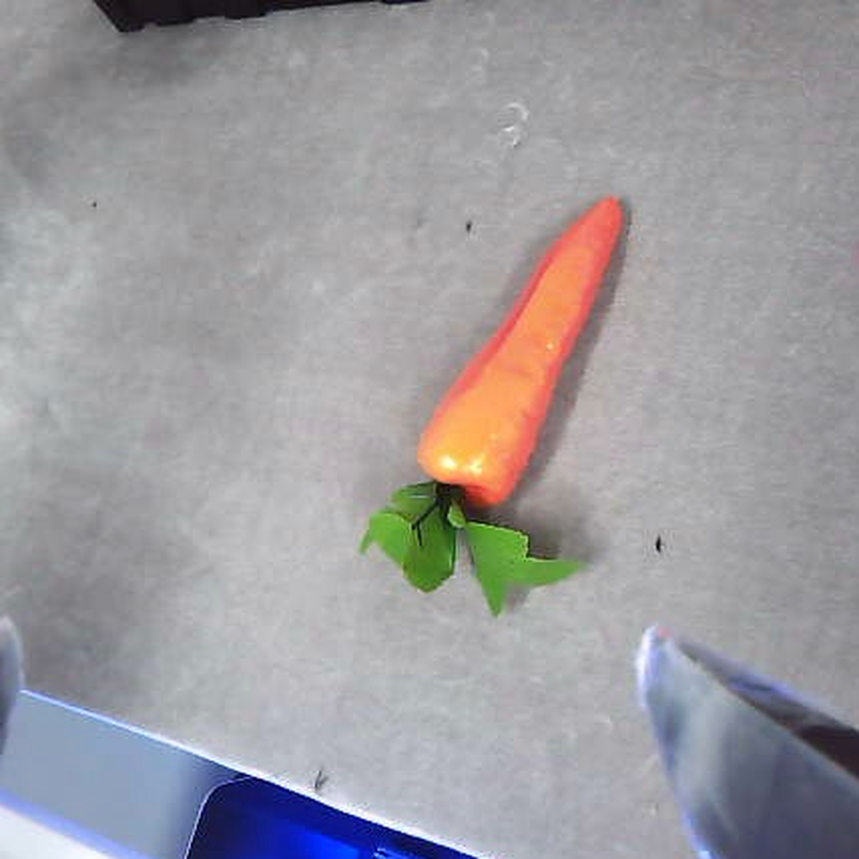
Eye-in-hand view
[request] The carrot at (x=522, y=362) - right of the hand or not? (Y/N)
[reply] Y.
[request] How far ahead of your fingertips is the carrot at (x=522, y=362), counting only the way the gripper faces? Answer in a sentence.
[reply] Only counting the approach direction, the carrot at (x=522, y=362) is forward of the fingertip plane by 231 millimeters.
